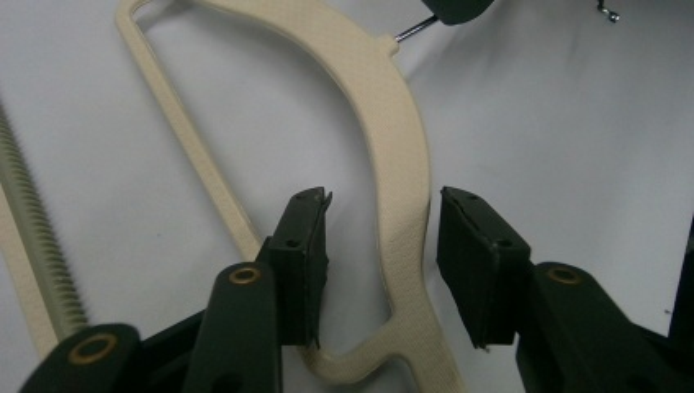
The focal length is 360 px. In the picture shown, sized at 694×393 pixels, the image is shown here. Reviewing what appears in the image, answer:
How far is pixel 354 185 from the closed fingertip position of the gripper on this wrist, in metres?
0.01

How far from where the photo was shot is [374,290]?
0.351 feet

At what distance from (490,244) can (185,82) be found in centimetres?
11.8

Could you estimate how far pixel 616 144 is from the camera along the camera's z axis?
0.14 metres

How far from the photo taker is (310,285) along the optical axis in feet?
0.24

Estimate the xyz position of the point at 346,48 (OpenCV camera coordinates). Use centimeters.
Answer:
(0.0, -5.1, 12.3)

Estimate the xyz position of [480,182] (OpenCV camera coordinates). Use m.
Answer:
(0.046, -0.005, 0.124)

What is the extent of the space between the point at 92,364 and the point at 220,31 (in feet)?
0.41

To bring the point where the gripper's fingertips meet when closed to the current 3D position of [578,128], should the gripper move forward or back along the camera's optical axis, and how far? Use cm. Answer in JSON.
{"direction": "forward", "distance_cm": 2.2}

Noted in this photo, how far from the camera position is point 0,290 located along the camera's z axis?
0.10m

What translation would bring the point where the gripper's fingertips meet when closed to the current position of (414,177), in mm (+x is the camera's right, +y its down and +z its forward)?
(11, -13, -7)

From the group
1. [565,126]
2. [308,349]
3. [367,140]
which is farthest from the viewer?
[565,126]

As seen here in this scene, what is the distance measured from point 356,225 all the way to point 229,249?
0.130 feet

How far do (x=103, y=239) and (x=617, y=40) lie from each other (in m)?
0.21

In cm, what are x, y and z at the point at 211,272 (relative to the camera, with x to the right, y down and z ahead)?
(-4.0, 2.2, 10.5)

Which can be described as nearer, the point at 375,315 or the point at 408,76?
the point at 375,315

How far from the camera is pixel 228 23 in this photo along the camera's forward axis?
5.49 inches

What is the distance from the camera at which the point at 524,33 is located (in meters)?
0.15

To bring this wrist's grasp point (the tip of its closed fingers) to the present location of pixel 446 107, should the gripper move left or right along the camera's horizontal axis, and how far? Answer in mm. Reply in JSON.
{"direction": "right", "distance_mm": 28}

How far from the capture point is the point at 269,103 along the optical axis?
128mm

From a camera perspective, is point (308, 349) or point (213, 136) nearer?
point (308, 349)

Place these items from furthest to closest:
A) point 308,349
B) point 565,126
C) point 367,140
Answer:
point 565,126 → point 367,140 → point 308,349

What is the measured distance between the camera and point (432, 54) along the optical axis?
0.14 metres

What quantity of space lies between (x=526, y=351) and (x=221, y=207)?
88 mm

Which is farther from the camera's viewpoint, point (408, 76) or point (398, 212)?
point (408, 76)

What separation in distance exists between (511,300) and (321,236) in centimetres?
4.3

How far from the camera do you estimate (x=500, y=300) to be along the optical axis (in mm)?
65
